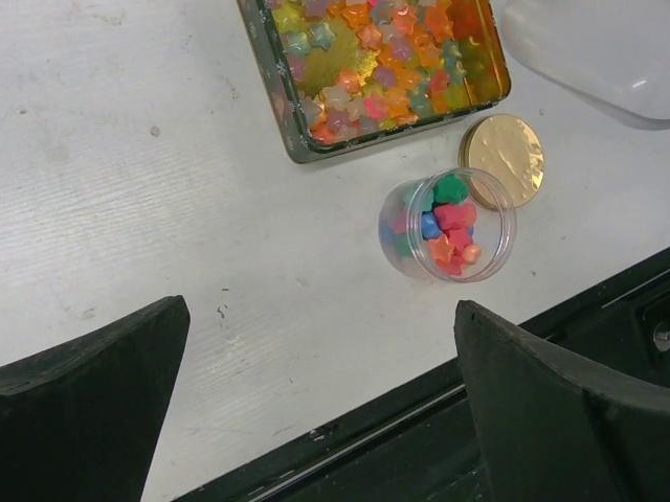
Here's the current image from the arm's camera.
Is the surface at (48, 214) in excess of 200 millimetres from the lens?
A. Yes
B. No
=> A. Yes
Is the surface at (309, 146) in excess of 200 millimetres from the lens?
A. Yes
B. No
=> A. Yes
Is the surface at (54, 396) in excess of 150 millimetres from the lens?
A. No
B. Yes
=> A. No
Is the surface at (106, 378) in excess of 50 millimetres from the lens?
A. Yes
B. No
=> A. Yes
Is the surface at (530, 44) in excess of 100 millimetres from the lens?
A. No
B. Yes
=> B. Yes
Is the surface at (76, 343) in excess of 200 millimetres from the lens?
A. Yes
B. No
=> B. No
